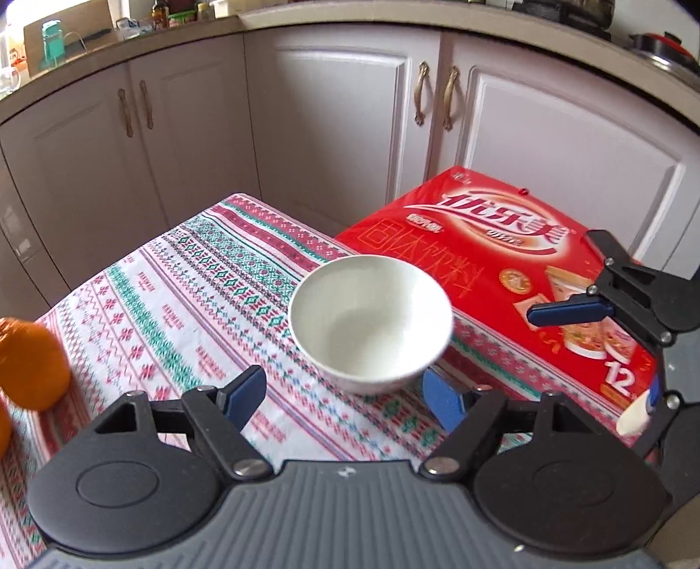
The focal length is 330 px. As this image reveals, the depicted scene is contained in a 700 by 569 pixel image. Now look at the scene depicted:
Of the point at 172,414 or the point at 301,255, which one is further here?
the point at 301,255

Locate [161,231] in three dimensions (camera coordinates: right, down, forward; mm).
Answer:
(-576, -197, 887)

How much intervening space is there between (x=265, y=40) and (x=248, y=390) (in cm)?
96.5

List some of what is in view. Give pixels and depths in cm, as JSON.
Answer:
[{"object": "woven patterned tablecloth", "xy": [175, 307], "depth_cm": 28.5}, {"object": "shiny red carton", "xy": [503, 245], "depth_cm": 37.6}, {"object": "glossy white round bowl", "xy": [371, 322], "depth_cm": 26.5}]

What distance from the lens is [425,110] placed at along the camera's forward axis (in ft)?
1.933

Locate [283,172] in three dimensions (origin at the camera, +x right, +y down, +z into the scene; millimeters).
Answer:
(-208, -404, 1012)

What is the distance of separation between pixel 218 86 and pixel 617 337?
108.6 cm

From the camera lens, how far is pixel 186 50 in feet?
2.033

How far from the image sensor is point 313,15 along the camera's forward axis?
0.535m

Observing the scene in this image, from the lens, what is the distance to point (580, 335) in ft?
0.933

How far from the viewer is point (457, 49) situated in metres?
0.469

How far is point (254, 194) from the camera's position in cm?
112.9

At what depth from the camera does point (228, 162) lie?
0.961 m

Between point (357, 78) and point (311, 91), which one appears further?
point (311, 91)

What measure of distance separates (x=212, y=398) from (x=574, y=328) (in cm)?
34.8

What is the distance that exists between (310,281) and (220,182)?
91.2 centimetres

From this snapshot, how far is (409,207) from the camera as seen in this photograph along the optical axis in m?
0.424

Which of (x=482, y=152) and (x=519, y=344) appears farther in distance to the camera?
(x=482, y=152)
